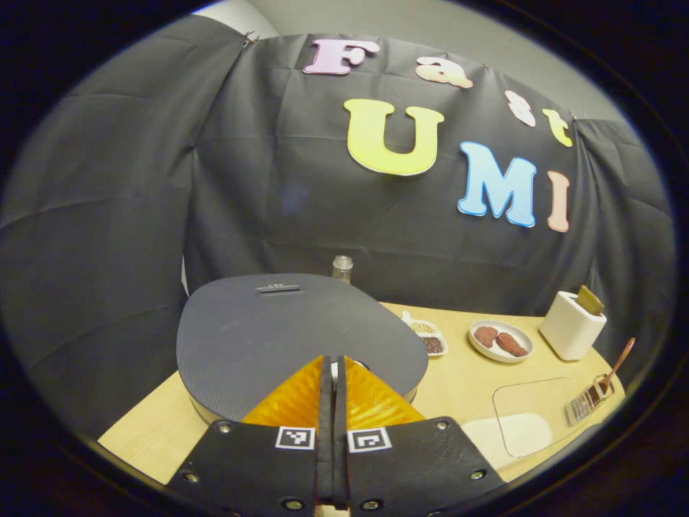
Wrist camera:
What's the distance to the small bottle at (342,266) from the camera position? 0.421 metres.
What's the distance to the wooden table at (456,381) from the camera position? 0.352 metres.
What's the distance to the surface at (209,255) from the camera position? 0.741 metres.
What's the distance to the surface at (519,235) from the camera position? 0.682 metres.
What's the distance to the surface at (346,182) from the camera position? 0.668 metres.
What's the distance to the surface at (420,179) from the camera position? 0.652 metres.
